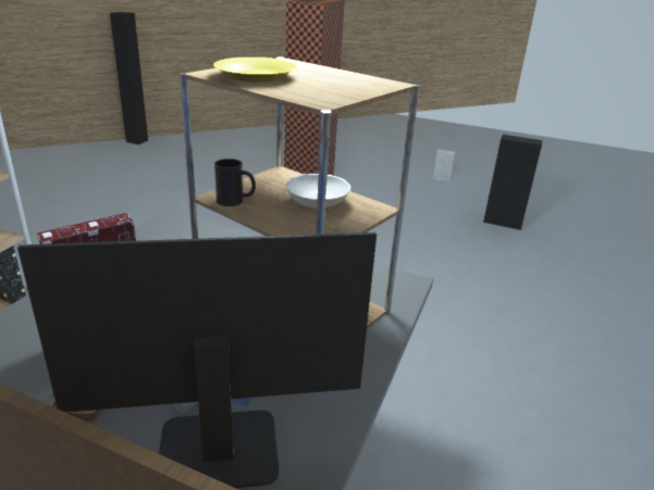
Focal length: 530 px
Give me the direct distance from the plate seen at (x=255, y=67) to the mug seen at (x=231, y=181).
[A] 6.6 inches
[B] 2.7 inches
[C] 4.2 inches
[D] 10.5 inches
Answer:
D
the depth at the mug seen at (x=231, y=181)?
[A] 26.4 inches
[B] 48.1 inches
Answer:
B
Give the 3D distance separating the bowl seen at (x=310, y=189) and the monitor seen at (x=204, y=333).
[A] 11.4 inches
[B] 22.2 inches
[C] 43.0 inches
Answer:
B
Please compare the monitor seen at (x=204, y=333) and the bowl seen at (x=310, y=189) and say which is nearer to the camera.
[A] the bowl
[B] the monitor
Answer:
B
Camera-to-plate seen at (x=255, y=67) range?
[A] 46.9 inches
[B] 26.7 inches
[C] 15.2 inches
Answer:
A
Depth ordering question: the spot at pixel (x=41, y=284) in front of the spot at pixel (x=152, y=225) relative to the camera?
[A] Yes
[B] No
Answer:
A
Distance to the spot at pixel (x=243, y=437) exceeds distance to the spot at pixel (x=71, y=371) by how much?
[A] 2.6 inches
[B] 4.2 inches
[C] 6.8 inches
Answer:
C
